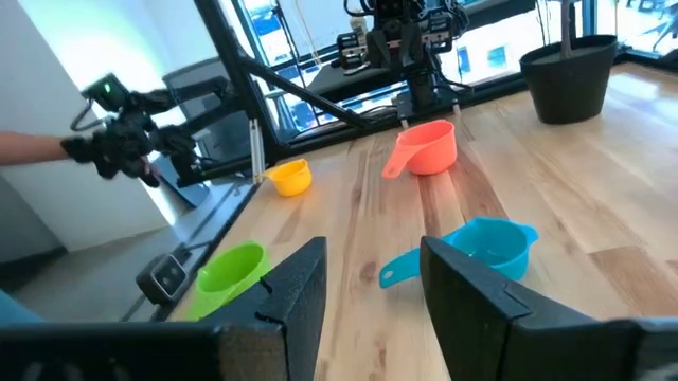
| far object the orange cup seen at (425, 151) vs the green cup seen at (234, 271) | the orange cup |
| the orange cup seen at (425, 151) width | 90 millimetres |
